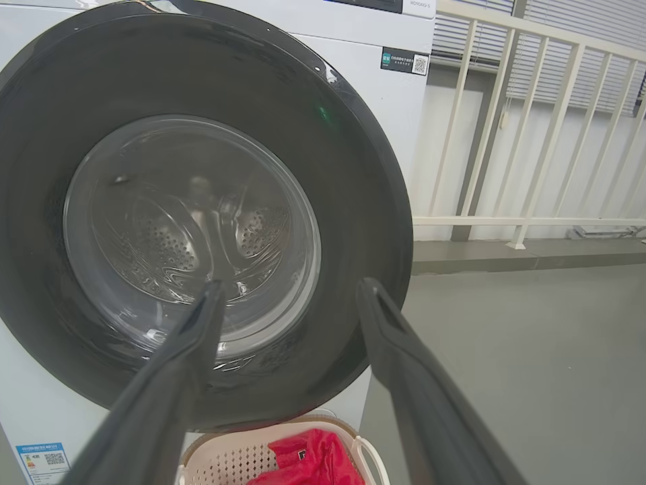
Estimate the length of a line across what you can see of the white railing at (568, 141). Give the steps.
True span ≈ 94.6 cm
Opposite edges: (551, 226), (590, 37)
Span in the image = sqrt((590 - 551)^2 + (226 - 37)^2) = 193 px
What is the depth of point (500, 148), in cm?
170.3
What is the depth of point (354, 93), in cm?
30.0
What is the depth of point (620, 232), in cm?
210.8
